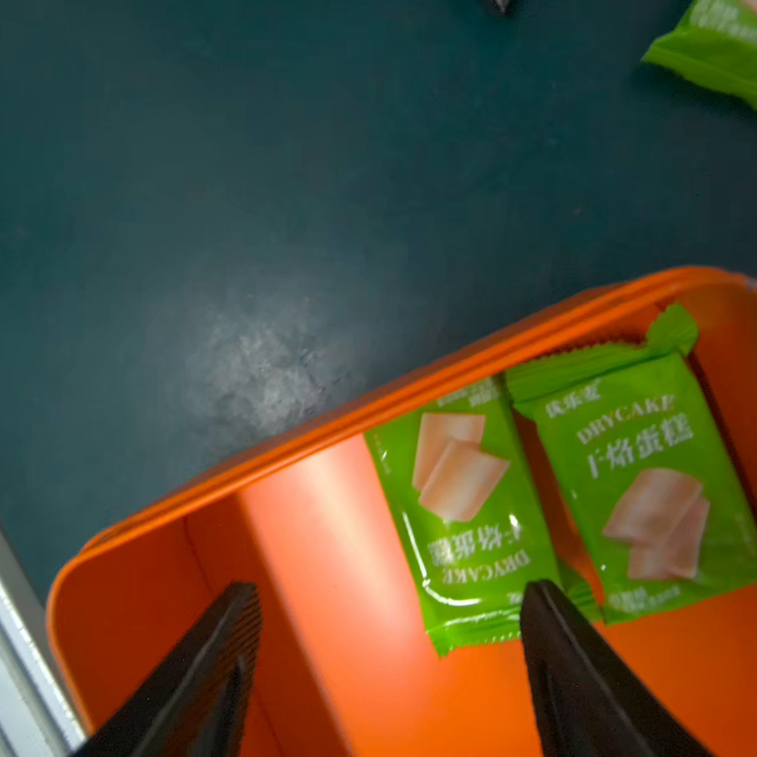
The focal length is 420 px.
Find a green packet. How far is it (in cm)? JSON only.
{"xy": [613, 403], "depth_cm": 11.9}
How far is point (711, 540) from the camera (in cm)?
11.7
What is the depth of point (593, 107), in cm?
13.3
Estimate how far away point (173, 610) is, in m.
0.144
